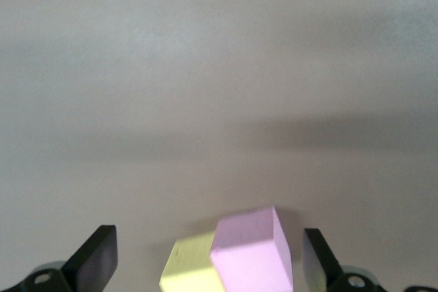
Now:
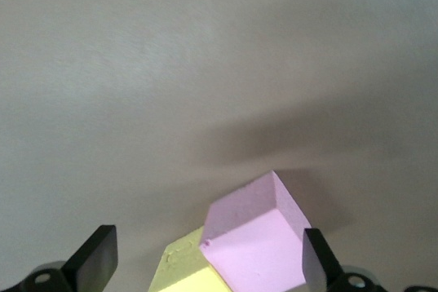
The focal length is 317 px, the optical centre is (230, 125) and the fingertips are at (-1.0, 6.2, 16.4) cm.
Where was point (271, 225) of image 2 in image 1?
[266, 250]
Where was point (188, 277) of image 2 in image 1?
[196, 272]
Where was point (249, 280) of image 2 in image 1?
[240, 285]
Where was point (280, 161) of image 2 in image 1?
[279, 199]
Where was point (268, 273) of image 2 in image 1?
[255, 284]
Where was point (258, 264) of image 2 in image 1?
[250, 276]
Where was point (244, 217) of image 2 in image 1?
[247, 238]
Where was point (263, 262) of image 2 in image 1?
[253, 274]
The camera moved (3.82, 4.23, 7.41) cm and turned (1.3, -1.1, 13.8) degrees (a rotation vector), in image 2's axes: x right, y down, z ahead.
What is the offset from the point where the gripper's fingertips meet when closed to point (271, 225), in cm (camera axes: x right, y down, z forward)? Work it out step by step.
Same point in image 1: (266, 250)
Lens distortion: small
Without the rotation = (266, 250) rotated by (-1.3, 1.1, -13.8) degrees = (303, 246)
Disparity in x = 303 - 271 = 32 px
Pixels from centre = 303 - 230 = 73 px
Depth = (focal length · move right - pixels from centre · move ahead) / disparity = (317 · 3.82 - 73 · 7.41) / 32 = (1210.94 - 540.93) / 32 = 670.01 / 32 = 20.9 cm
Right of the camera = (x - centre x) · depth / focal length = (271 - 230) · 20.9 / 317 = 2.7 cm
Down from the camera = (y - centre y) · depth / focal length = (225 - 125) · 20.9 / 317 = 6.6 cm
Offset = (right, down, depth) - fingertips = (2.7, 6.6, 20.9) - (-1.0, 6.2, 16.4) = (3.7, 0.4, 4.5) cm
If I closed now, would that point be between the fingertips? no
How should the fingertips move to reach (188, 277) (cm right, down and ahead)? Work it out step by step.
Same point in image 1: (196, 272)
Lens distortion: small
Without the rotation = (196, 272) rotated by (-1.3, 1.1, -13.8) degrees = (239, 284)
Disparity in x = 239 - 188 = 51 px
Pixels from centre = 239 - 230 = 9 px
Depth = (focal length · move right - pixels from centre · move ahead) / disparity = (317 · 3.82 - 9 · 7.41) / 51 = (1210.94 - 66.69) / 51 = 1144.25 / 51 = 22.4 cm
Right of the camera ≈ -2.9 cm
Down from the camera ≈ 10.9 cm
Offset = (right, down, depth) - fingertips = (-2.9, 10.9, 22.4) - (-1.0, 6.2, 16.4) = (-1.9, 4.7, 6.0) cm
If I closed now, would that point be between the fingertips? no
